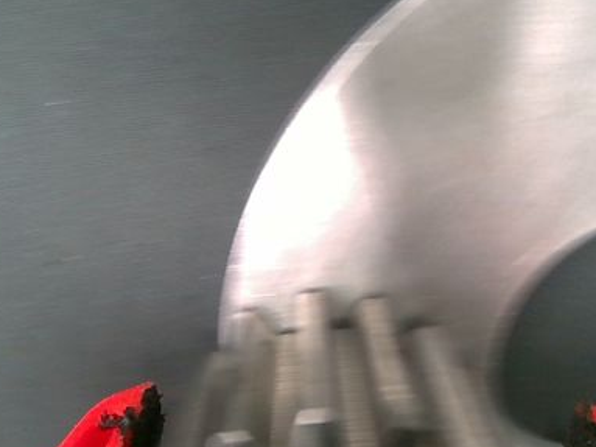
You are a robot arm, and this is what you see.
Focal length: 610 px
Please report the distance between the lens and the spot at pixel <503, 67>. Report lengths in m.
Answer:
About 0.083 m
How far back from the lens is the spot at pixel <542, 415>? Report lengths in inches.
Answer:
About 4.3 in
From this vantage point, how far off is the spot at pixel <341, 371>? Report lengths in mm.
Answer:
About 84 mm
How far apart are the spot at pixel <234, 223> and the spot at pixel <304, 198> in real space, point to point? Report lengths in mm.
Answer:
About 14 mm
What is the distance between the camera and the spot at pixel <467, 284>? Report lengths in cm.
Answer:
About 9.4 cm
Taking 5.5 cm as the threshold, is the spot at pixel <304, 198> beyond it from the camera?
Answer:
Yep
